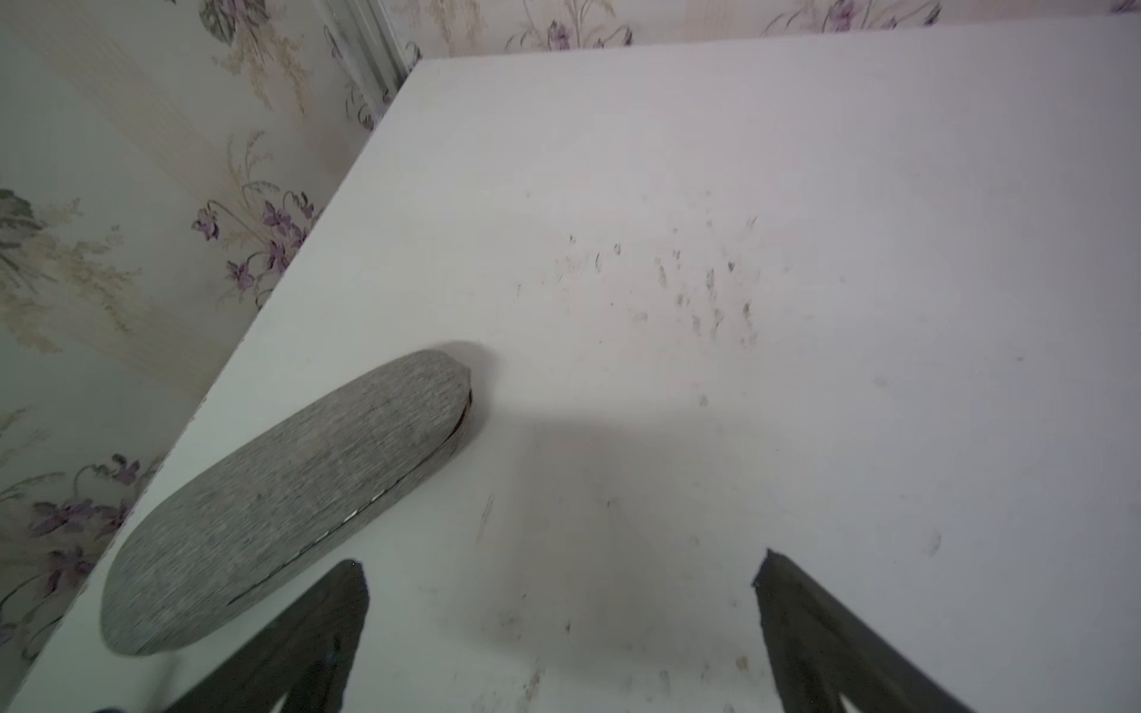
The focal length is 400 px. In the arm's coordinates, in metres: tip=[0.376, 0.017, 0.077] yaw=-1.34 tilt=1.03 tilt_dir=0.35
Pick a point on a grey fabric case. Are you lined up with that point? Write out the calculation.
Grey fabric case: pixel (290, 507)
Where the gripper would land if lowered vertically: (598, 590)
Offset right in the image ≈ -0.123 m
Offset up in the image ≈ 0.027 m
Image right, in the arm's axes = (cos(yaw), sin(yaw)) = (cos(-1.34), sin(-1.34)) = (0.229, -0.973)
Image up, in the arm's axes = (-sin(yaw), cos(yaw)) = (0.973, 0.229)
Move = offset right × image right + offset up × image up = -0.123 × (0.229, -0.973) + 0.027 × (0.973, 0.229) = (-0.002, 0.126) m
Goal = tip + move = (0.376, 0.017) + (-0.002, 0.126) = (0.374, 0.143) m
Distance to move = √((-0.002)² + 0.126²) = 0.126 m
Lined up (within 0.02 m)? 0.126 ≥ 0.02, so no
